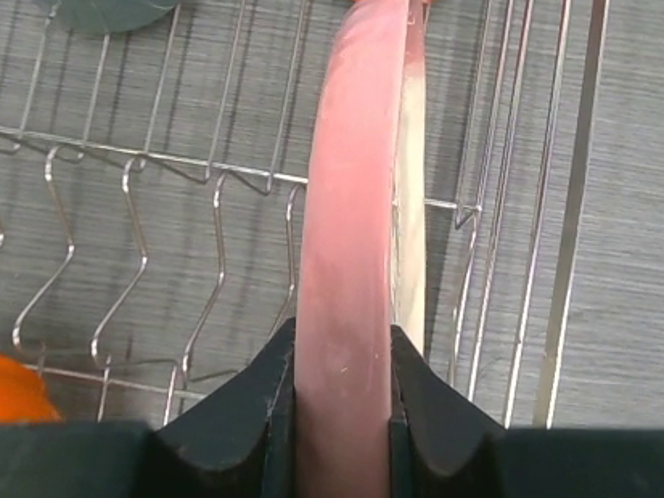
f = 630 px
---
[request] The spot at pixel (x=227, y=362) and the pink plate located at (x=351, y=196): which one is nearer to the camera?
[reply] the pink plate located at (x=351, y=196)
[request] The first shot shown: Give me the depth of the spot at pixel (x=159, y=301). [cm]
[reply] ~32.0 centimetres
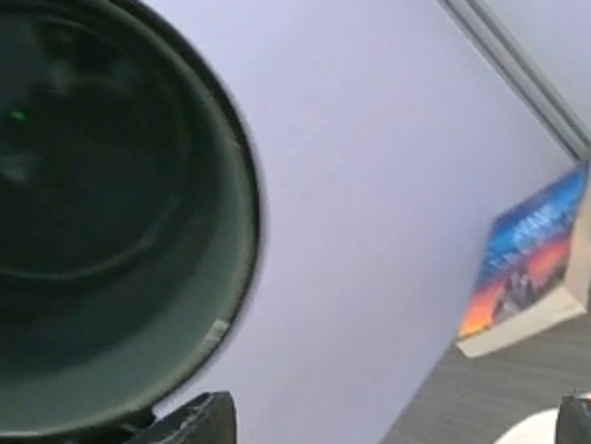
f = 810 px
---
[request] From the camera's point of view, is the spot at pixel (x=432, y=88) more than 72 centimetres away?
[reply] yes
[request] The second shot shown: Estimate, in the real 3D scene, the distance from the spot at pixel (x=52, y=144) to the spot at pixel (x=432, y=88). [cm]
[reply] ~75.0 centimetres
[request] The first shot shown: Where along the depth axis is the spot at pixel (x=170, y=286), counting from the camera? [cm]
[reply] ~32.0 centimetres
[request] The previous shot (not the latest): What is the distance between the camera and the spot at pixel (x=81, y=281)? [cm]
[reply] ~32.0 centimetres
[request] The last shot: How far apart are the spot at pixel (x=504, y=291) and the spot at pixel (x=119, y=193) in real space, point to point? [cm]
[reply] ~64.6 centimetres
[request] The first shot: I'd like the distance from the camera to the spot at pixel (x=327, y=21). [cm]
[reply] ~33.2 centimetres
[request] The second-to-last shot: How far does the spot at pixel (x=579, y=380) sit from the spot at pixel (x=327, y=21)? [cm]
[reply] ~22.9 centimetres
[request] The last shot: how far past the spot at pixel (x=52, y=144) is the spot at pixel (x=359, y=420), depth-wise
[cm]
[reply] ~65.0 centimetres
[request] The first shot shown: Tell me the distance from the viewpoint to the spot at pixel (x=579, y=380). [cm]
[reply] ~32.0 centimetres
